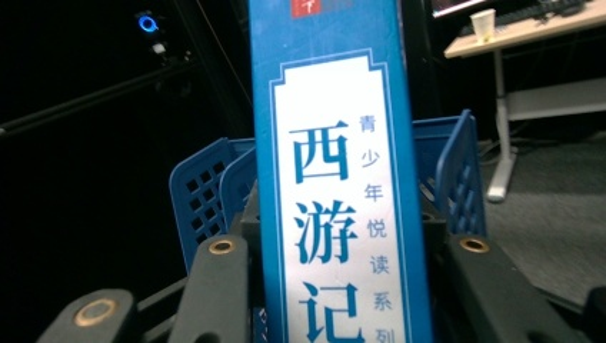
**Give a pixel on the cup, and its distance along the optical axis in metres.**
(483, 25), 1.16 m

**How far does the spot at (209, 112) sit from the spot at (493, 83)?**
1.48 m

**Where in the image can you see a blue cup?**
Can't see any blue cup

